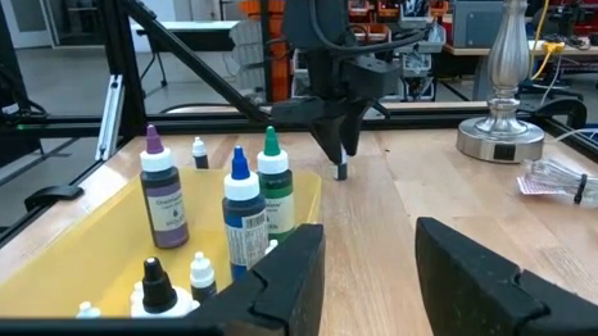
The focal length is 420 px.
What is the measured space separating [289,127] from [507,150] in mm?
364

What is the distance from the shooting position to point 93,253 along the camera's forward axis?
13.81 inches

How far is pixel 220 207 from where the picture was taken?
43.4 centimetres

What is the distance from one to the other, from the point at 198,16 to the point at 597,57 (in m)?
3.968

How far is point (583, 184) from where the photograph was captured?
0.450m

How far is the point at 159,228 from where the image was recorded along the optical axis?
402 mm

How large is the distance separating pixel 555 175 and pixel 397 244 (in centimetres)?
23.3

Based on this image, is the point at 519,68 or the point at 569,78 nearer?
the point at 519,68

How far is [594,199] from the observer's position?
0.443 metres

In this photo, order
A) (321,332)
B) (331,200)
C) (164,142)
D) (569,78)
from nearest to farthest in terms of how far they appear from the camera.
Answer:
(321,332)
(331,200)
(164,142)
(569,78)

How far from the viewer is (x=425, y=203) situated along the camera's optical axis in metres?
0.476

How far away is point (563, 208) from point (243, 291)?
19.48 inches

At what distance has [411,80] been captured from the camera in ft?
7.398

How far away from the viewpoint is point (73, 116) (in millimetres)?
801

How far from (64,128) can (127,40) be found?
0.203 metres

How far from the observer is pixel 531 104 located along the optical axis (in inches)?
28.50

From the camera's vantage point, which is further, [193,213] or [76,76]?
[76,76]

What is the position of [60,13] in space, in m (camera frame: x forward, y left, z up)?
(4.989, 2.760, 1.803)

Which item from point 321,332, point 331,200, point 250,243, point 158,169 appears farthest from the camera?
point 331,200

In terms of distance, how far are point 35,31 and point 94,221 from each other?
18.408 ft

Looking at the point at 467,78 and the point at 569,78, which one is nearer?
the point at 467,78

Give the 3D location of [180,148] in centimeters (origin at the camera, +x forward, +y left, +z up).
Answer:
(68.8, 19.1, 3.2)

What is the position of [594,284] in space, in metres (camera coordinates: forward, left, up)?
(0.333, -0.252, -0.099)
